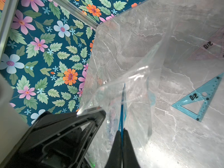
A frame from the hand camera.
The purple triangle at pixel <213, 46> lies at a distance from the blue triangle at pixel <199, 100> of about 12.5 cm.
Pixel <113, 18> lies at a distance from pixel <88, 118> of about 57.4 cm.
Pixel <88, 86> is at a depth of 61.3 cm.
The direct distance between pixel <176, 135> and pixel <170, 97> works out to 9.2 cm.
